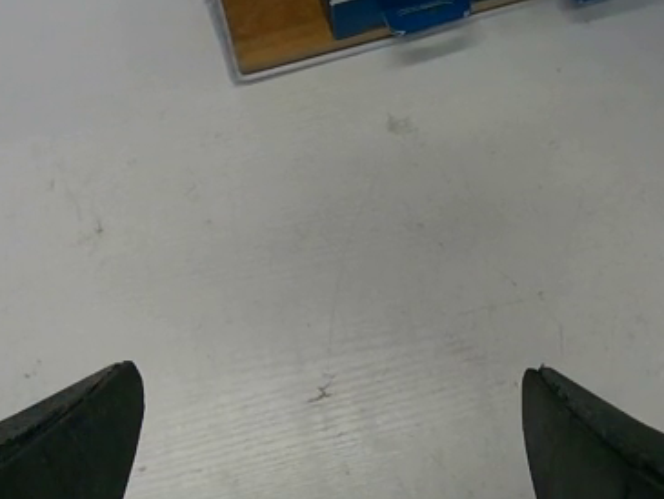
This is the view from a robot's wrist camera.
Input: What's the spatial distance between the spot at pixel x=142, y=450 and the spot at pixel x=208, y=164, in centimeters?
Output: 17.4 cm.
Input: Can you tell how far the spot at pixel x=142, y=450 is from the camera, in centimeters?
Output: 39.6 cm.
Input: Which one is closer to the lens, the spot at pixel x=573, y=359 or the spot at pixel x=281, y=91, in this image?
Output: The spot at pixel x=573, y=359.
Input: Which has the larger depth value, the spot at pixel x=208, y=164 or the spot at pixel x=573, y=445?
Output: The spot at pixel x=208, y=164.
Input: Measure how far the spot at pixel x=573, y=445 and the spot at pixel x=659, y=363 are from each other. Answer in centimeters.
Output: 31.7 cm.
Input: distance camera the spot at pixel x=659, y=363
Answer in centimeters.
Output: 39.1 cm.
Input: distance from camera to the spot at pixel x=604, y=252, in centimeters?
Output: 41.3 cm.
